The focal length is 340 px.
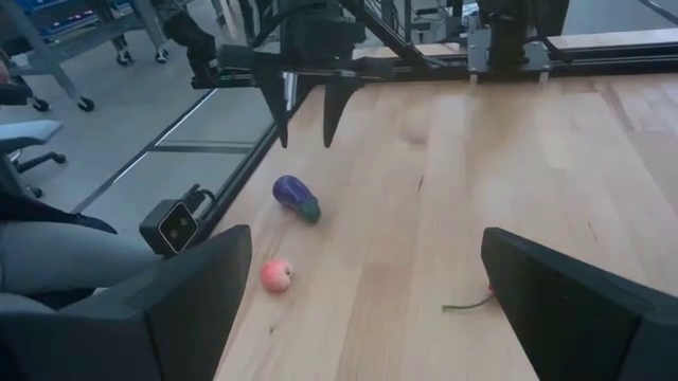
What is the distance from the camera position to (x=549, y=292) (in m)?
0.076

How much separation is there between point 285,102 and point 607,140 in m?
0.396

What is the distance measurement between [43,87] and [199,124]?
8.314 ft

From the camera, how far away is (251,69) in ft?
1.071

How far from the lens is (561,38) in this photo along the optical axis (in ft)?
2.118

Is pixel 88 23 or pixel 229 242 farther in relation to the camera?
pixel 88 23

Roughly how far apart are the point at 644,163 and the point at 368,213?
0.314 m

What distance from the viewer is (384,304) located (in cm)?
29.8

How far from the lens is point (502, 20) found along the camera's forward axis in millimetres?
543

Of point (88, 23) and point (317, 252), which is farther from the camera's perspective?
point (88, 23)

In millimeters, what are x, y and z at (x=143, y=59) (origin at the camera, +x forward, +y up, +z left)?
(4300, 1639, 2475)

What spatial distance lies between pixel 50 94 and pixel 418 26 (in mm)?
4031

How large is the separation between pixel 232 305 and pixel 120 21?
4785 mm

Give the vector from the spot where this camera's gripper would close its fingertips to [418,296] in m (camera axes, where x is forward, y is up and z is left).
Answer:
(0.189, -0.076, -0.060)

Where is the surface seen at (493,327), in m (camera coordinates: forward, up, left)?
(0.268, -0.110, -0.123)

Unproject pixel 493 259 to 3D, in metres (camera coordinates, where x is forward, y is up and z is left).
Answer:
(0.100, -0.021, -0.045)

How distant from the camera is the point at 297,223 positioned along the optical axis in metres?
0.393

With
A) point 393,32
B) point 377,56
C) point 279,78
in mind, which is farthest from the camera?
point 377,56

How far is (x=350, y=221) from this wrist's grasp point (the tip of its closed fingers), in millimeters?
273

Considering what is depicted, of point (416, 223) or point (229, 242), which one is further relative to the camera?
point (416, 223)

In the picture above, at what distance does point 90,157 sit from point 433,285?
116.14 inches

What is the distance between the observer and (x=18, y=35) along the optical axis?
3.188m

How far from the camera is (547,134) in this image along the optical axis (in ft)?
1.461

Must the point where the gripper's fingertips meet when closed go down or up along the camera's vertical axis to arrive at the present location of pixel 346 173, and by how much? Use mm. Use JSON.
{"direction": "up", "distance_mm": 39}

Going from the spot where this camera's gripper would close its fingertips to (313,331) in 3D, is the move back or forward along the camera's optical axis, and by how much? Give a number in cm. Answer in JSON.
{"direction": "forward", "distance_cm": 18.0}

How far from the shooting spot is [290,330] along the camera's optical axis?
29.3cm

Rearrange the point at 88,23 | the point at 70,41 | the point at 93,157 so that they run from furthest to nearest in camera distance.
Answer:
the point at 88,23 → the point at 70,41 → the point at 93,157
